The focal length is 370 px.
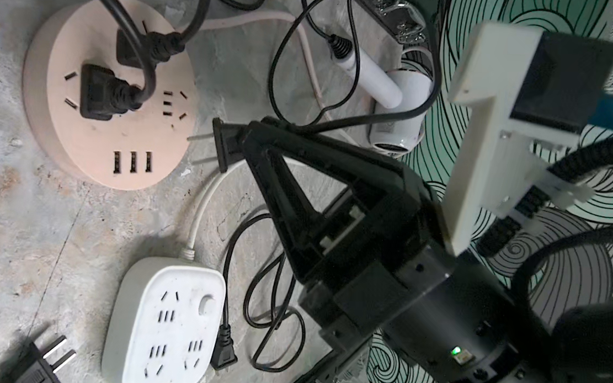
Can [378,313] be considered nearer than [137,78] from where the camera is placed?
Yes

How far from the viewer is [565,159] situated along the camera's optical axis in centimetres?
17.3

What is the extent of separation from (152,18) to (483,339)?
0.24 m

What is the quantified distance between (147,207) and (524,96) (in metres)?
0.24

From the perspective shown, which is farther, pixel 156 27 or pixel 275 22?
pixel 275 22

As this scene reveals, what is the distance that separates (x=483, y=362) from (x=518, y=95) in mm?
104

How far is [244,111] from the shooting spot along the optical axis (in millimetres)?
358

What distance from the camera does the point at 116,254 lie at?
0.25m

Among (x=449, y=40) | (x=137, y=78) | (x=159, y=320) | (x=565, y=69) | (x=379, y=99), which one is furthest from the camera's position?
(x=449, y=40)

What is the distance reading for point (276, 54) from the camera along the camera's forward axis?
1.270ft

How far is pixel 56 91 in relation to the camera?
0.17 meters

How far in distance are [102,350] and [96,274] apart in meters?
0.06

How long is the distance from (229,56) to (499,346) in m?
0.28

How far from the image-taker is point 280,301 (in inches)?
18.33

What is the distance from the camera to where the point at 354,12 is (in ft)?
1.74

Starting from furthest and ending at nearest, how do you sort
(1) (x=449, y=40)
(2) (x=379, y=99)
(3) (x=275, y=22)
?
1. (1) (x=449, y=40)
2. (2) (x=379, y=99)
3. (3) (x=275, y=22)

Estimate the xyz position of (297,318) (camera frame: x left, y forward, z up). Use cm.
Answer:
(1.7, 52.2, -16.6)

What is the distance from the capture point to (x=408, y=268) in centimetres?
15.1

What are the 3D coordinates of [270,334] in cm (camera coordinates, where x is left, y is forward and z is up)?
(4.5, 42.1, -15.4)

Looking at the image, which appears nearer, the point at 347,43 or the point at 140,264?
the point at 140,264

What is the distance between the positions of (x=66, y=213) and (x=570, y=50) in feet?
0.85

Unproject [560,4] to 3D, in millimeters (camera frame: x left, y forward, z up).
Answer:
(-400, 700, 284)

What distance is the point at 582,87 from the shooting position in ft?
0.51
